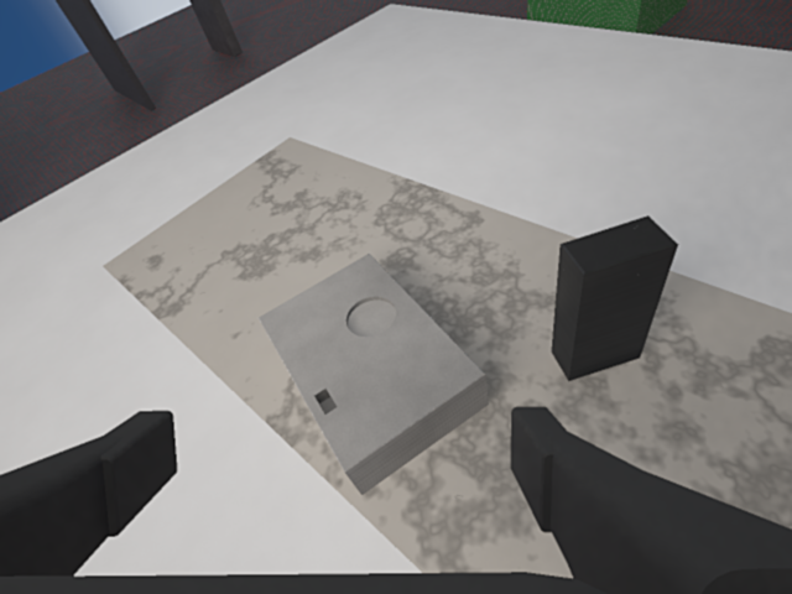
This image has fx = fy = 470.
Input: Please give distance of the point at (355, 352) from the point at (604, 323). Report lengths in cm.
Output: 14
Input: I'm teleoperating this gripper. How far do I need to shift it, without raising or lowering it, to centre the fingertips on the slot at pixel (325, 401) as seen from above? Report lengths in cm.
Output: 8
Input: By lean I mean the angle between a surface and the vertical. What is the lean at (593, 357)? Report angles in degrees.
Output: 0
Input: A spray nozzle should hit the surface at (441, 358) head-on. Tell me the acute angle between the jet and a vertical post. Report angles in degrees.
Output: 0
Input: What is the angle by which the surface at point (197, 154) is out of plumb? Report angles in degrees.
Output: 90
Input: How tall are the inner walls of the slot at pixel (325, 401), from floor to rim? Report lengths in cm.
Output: 1
